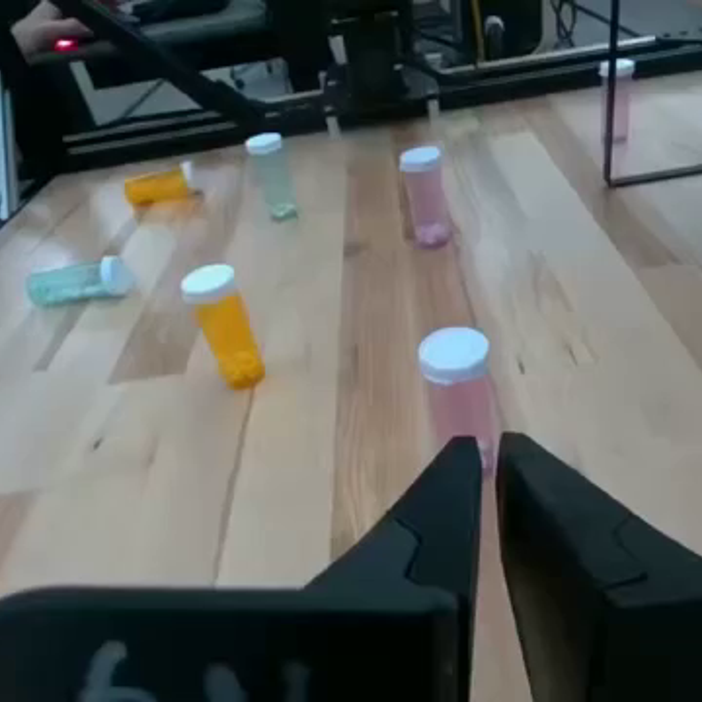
Input: If someone said the cap located at (211, 281) is to the right of the pink bottle located at (453, 351) in this photo, would they be right?
Output: No.
Input: From the camera, which is not to the right of the other, the cap located at (211, 281) or the pink bottle located at (453, 351)?
Output: The cap.
